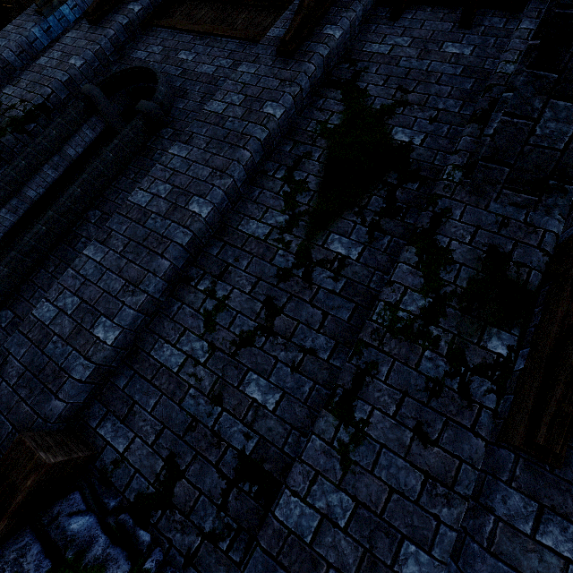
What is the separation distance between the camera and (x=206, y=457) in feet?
7.63

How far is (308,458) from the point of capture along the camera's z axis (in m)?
1.94

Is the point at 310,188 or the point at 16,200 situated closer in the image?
the point at 310,188

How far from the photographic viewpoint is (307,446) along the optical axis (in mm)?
1983

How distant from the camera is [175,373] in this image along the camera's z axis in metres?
2.64

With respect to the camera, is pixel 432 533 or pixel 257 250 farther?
pixel 257 250

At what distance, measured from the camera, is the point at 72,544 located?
200cm

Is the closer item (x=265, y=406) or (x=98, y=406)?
(x=265, y=406)

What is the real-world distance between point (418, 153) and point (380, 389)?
252 cm

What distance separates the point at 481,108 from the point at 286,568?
160 inches

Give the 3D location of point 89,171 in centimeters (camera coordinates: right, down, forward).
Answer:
(-243, -142, 353)

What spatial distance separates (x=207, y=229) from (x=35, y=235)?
6.79 ft

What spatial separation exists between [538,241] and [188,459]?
326 centimetres

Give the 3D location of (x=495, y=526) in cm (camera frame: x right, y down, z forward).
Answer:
(120, 138, 165)

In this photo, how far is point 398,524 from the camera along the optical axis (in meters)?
1.72

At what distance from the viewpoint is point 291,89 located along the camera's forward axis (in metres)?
3.41

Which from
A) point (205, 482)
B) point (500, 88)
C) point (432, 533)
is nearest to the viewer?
point (432, 533)

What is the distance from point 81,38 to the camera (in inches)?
193

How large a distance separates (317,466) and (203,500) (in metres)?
1.00

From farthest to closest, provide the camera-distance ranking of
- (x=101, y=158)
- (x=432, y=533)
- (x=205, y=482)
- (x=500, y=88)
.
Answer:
(x=101, y=158) → (x=500, y=88) → (x=205, y=482) → (x=432, y=533)

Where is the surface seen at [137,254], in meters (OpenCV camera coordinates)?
(-1.50, -0.32, 2.88)

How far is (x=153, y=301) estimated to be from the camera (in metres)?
2.84

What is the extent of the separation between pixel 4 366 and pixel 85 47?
5177mm
